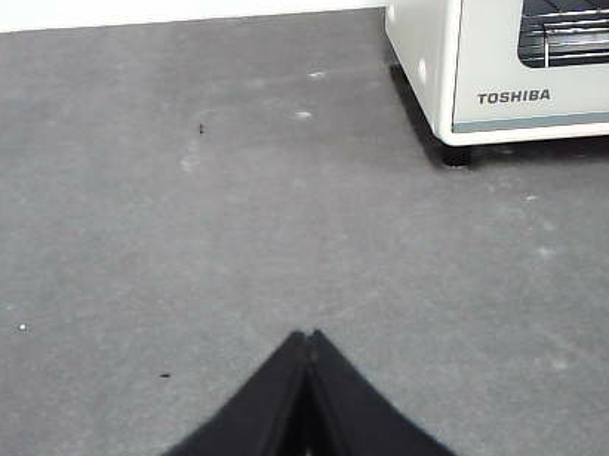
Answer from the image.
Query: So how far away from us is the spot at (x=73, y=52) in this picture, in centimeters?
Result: Close to 63.7 cm.
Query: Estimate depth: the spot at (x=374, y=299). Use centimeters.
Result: Roughly 31.9 cm from the viewpoint.
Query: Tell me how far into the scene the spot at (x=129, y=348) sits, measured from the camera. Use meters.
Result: Maybe 0.300 m.
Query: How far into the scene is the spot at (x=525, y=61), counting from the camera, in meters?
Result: That's 0.369 m.
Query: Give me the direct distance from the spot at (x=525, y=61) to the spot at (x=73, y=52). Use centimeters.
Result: Around 44.0 cm, point to point.
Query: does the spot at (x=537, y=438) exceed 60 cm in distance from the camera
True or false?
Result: False.
